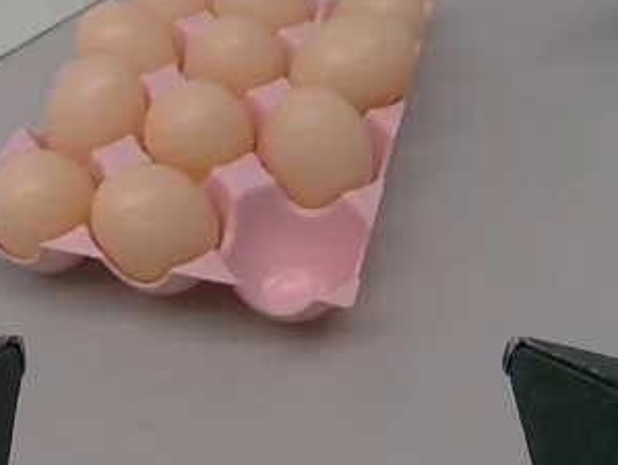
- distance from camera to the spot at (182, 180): 26 cm
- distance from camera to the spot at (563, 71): 39 cm
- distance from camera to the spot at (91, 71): 29 cm
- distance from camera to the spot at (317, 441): 23 cm
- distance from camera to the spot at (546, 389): 10 cm
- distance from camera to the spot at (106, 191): 25 cm
